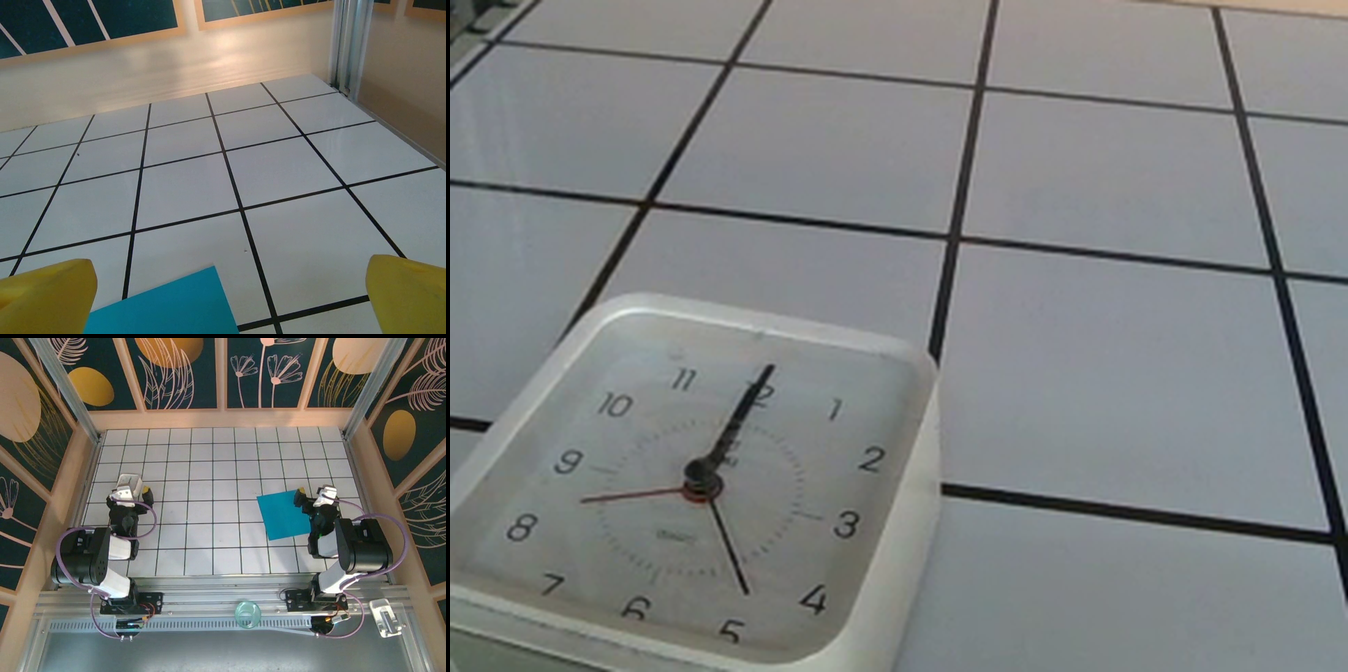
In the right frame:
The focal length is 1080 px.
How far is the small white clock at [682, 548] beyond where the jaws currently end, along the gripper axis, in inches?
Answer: About 3 in
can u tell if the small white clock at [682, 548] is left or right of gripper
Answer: Left
